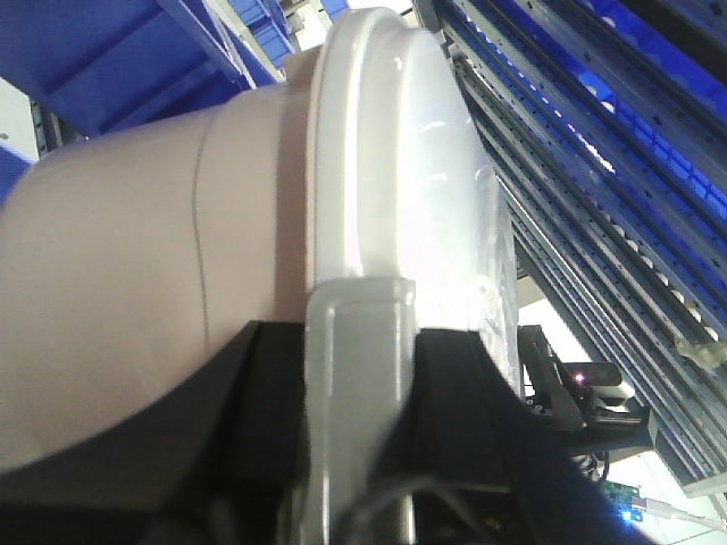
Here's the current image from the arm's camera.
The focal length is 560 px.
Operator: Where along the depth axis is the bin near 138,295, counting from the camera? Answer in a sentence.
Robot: By my estimate, the bin near 138,295 is 5.4 inches from the camera.
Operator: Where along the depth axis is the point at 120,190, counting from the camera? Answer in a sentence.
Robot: By my estimate, the point at 120,190 is 5.9 inches from the camera.
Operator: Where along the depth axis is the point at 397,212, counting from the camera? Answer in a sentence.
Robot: By my estimate, the point at 397,212 is 4.5 inches from the camera.
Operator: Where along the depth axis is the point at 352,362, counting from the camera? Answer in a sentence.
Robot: By my estimate, the point at 352,362 is 3.7 inches from the camera.
